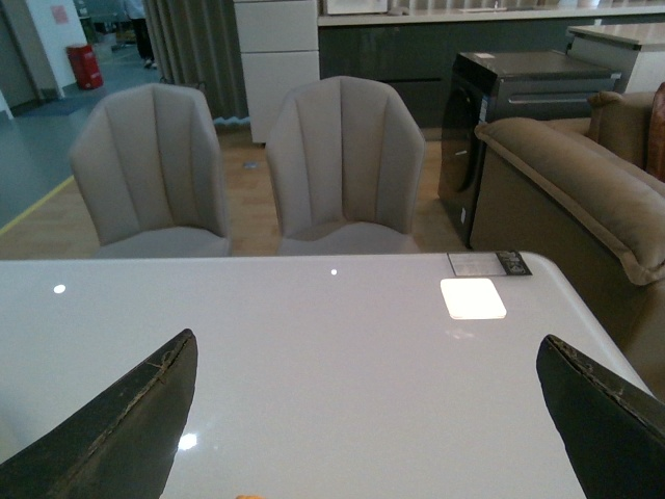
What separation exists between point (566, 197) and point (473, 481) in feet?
3.265

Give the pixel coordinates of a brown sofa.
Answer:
(583, 197)

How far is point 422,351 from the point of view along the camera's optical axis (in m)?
0.586

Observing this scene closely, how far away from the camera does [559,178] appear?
1221 mm

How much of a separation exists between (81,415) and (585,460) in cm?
9.6

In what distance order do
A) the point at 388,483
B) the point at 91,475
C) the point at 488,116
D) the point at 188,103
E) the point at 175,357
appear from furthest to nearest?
the point at 488,116
the point at 188,103
the point at 388,483
the point at 175,357
the point at 91,475

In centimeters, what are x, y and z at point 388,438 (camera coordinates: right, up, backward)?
(6.4, -21.1, -47.4)

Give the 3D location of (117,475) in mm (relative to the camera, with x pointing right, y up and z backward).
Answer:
(-36, -37, -69)

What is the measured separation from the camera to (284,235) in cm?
132.4

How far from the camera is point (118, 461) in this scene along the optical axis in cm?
6.9

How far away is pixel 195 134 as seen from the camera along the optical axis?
47.16 inches

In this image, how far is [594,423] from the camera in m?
0.081

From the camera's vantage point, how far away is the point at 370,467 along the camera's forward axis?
445 mm

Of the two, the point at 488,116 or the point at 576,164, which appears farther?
the point at 488,116

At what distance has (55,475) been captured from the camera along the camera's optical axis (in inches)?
2.31

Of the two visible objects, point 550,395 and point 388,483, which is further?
point 388,483

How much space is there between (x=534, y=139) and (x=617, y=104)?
0.336 m

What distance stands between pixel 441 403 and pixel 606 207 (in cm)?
82.9
